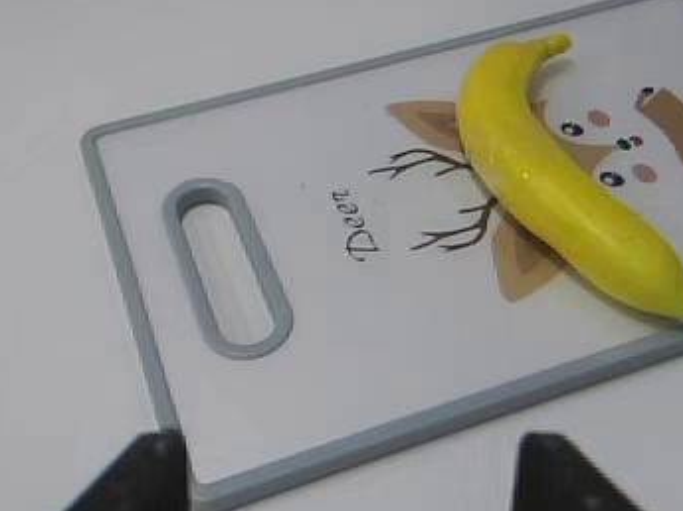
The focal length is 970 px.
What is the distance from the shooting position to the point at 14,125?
50.9 centimetres

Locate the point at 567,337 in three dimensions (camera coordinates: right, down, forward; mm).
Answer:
(95, 35, 412)

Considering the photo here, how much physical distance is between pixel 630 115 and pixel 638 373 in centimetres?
15.7

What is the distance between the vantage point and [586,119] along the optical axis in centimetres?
50.3

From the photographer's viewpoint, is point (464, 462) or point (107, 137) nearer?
point (464, 462)

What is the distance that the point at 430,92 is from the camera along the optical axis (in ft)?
1.70

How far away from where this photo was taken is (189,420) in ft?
1.27

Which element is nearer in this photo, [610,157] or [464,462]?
[464,462]

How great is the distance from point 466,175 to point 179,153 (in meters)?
0.14

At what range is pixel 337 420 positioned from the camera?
38.7 cm

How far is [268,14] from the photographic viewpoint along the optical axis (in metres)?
0.57

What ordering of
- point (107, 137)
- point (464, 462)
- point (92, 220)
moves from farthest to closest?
point (107, 137)
point (92, 220)
point (464, 462)

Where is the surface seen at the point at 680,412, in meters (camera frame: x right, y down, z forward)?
(0.136, 0.063, 0.397)

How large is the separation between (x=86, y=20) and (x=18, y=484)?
0.30 meters

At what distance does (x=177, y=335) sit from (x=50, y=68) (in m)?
0.21

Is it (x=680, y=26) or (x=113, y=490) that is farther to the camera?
(x=680, y=26)

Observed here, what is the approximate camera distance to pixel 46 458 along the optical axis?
0.38 metres

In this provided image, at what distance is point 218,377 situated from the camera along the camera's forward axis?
1.313 ft

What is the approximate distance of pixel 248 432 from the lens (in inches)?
15.10

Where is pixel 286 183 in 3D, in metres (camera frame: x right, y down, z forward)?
(-0.027, -0.035, 0.475)

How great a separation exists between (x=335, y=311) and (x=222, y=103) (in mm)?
151

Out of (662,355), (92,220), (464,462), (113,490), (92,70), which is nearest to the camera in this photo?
(113,490)

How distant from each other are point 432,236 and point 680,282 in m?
0.11
